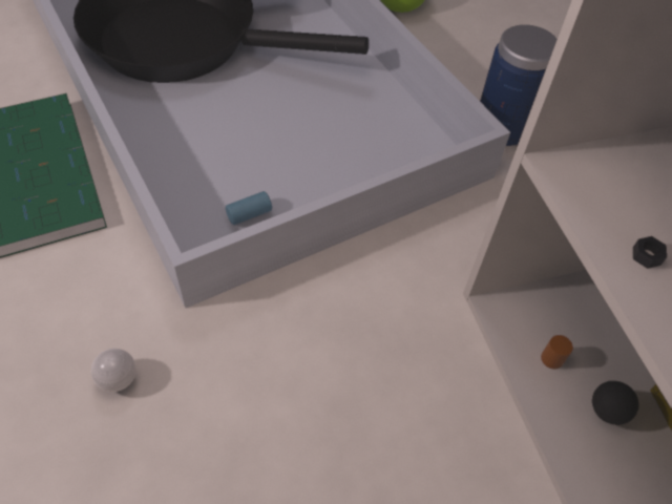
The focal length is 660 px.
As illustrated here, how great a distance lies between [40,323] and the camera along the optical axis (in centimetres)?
65.8

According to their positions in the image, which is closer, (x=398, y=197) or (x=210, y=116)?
(x=398, y=197)

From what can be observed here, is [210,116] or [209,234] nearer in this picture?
[209,234]

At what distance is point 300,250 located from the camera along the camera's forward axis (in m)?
0.71

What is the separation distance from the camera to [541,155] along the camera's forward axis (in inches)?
20.43

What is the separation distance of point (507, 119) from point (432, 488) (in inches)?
17.54

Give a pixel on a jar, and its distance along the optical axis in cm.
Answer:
[517,76], 74.7 cm

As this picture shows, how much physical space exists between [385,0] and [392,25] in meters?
0.13

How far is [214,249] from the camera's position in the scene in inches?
24.80

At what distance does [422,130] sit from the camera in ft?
2.77

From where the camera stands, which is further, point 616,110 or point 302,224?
point 302,224

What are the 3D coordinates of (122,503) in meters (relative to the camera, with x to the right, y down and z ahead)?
(-0.182, 0.214, 0.560)

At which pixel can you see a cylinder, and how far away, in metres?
(248, 208), 0.727 metres

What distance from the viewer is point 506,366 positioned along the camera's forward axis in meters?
0.64

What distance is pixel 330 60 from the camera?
3.018 feet

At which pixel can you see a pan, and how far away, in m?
(185,36), 0.931 m

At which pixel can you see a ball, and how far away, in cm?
(113,370), 59.2 cm

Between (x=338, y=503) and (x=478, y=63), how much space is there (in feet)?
2.10

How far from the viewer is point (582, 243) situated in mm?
469

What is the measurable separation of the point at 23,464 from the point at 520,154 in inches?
19.61

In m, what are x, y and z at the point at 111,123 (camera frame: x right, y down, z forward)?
(-0.246, -0.141, 0.724)
